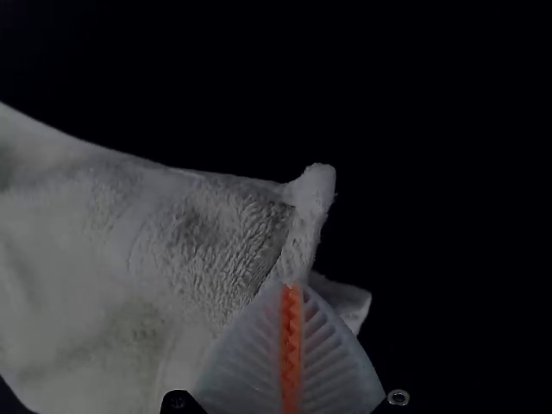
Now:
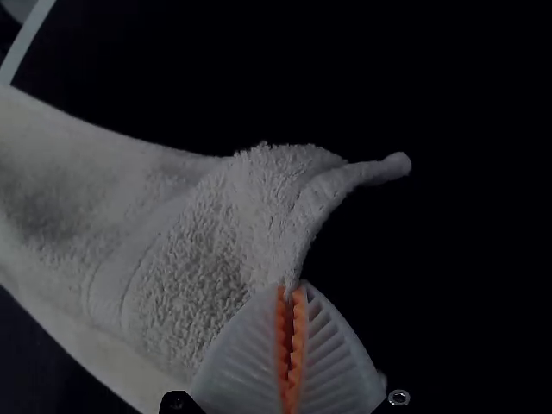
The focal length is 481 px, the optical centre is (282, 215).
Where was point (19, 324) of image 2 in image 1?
out of view
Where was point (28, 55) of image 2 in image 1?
out of view
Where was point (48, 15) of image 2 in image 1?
out of view
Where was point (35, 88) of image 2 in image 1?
out of view
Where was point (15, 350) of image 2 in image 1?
out of view
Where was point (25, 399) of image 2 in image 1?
out of view
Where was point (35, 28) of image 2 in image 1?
out of view
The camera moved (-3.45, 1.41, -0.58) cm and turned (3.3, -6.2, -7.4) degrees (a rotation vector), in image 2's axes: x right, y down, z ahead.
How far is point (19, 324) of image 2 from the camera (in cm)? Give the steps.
Same point in image 1: out of view, so can't triangulate
Depth by eye ≈ 37.2 cm
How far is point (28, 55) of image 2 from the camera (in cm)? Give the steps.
Same point in image 1: out of view, so can't triangulate
Depth by eye ≈ 61.0 cm
